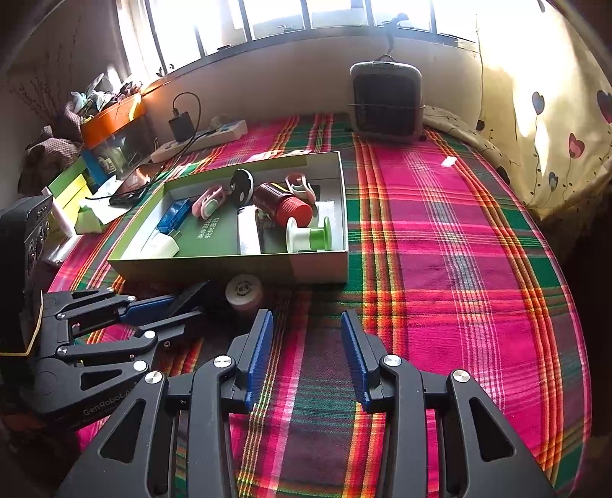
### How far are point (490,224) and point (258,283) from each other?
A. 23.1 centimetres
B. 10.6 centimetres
A

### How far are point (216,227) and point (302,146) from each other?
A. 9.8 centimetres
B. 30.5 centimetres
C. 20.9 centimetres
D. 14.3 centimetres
C

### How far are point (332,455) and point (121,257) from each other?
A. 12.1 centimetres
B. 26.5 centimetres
B

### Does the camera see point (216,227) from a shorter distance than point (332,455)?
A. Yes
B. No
B

